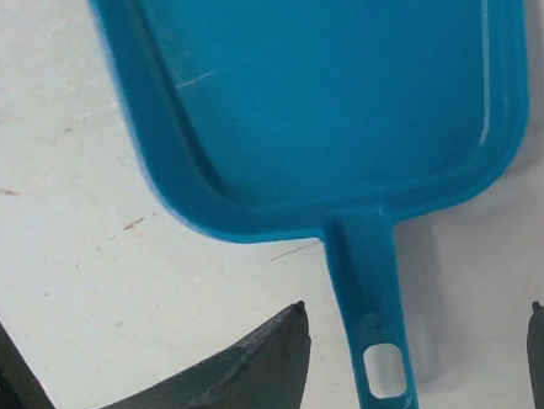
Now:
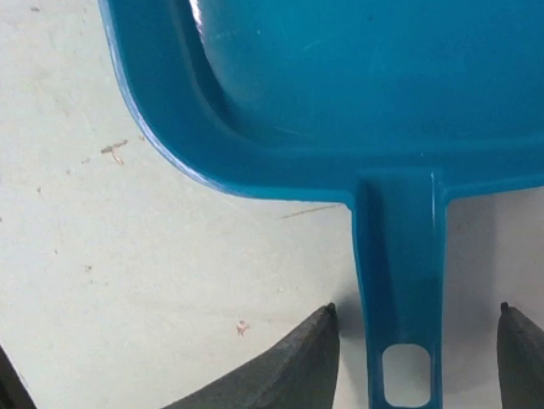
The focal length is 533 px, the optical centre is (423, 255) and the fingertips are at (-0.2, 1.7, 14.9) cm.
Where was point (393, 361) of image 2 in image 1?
[375, 362]
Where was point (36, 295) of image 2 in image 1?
[77, 352]
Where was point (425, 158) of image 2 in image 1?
[373, 198]
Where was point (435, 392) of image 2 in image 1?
[409, 381]
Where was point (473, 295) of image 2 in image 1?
[429, 299]
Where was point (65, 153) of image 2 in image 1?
[96, 234]
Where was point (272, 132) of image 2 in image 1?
[256, 195]
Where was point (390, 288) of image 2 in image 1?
[361, 300]
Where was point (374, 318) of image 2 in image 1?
[352, 326]
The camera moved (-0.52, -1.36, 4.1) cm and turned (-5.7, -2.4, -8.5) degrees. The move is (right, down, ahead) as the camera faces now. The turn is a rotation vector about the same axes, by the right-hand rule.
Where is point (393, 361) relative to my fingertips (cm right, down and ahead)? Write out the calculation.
Match in image 1: (375, 362)
Lens distortion: small
Corrected for the turn = (375, 362) rotated by (5.7, 2.4, 8.5) degrees = (387, 301)
Shift in y = 301 - 361 = -60 px
Pixels from centre = 301 - 255 = 46 px
Depth = (focal length × move down - pixels from centre × move ahead) / shift = (533 × (-1.36) - 46 × 4.1) / (-60) = (-724.88 - 188.6) / (-60) = -913.48 / (-60) = 15.2 cm
Right of the camera = (x - centre x) × depth / focal length = (393 - 423) × 15.2 / 533 = -0.9 cm
Down from the camera = (y - centre y) × depth / focal length = (361 - 255) × 15.2 / 533 = 3.0 cm
From the fingertips = (right, down, depth) - fingertips = (-0.9, 3.0, 15.2) - (-0.2, 1.7, 14.9) = (-0.7, 1.3, 0.3) cm
Between the fingers? maybe
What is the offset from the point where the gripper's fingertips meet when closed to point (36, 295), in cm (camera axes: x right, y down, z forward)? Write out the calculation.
Match in image 1: (77, 352)
Lens distortion: small
Corrected for the turn = (77, 352) rotated by (5.7, 2.4, 8.5) degrees = (104, 248)
Shift in x = 104 - 36 = 68 px
Pixels from centre = 104 - 423 = -319 px
Depth = (focal length × move right - pixels from centre × move ahead) / shift = (533 × (-0.52) - (-319) × 4.1) / 68 = (-277.16 - (-1307.9)) / 68 = 1030.74 / 68 = 15.2 cm
Right of the camera = (x - centre x) × depth / focal length = (36 - 423) × 15.2 / 533 = -11.0 cm
Down from the camera = (y - centre y) × depth / focal length = (295 - 255) × 15.2 / 533 = 1.1 cm
From the fingertips = (right, down, depth) - fingertips = (-11.0, 1.1, 15.2) - (-0.2, 1.7, 14.9) = (-10.8, -0.6, 0.3) cm
Between the fingers? no
